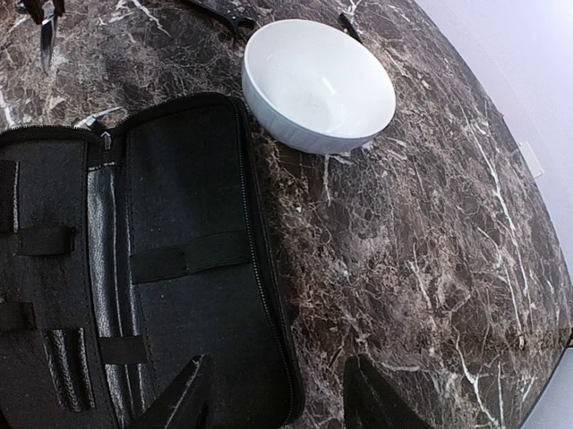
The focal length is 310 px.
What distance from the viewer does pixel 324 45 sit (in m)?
0.23

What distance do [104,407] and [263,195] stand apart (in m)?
0.19

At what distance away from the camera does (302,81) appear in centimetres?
24.7

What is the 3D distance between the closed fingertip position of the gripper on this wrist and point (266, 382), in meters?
0.08

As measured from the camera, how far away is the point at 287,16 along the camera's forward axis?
0.31 m

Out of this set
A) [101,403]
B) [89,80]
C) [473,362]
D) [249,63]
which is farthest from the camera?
[473,362]

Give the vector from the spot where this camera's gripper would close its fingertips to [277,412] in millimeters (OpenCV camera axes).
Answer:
(-1, 62, 58)

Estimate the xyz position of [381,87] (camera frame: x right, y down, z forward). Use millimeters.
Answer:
(80, -100, 215)

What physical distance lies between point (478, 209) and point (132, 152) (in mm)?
351

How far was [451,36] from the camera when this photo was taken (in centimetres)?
43.8

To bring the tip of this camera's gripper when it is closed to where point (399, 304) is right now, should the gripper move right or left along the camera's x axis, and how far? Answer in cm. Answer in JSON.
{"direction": "right", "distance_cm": 10.1}

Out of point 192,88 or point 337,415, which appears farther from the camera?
point 192,88

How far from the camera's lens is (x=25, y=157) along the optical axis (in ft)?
0.55

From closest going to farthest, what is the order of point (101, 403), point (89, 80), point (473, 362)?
point (101, 403), point (89, 80), point (473, 362)

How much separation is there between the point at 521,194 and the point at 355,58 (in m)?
0.33

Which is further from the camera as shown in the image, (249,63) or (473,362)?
(473,362)

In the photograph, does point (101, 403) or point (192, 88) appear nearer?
point (101, 403)

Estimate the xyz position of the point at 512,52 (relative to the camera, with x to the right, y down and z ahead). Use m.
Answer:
(0.385, -0.268, 0.352)

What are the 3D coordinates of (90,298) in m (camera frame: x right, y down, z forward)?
(-0.118, 0.053, 0.163)

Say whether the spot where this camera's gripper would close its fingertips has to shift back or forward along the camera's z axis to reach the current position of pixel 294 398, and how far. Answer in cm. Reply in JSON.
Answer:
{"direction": "forward", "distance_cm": 5.6}

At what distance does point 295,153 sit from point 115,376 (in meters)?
0.21

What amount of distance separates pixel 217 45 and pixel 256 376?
28.2cm

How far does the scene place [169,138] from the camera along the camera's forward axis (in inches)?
7.71

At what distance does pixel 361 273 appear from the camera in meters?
0.23

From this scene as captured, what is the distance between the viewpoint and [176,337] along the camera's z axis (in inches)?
6.46

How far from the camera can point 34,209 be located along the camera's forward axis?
16.3 cm

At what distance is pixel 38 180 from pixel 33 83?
11.1cm
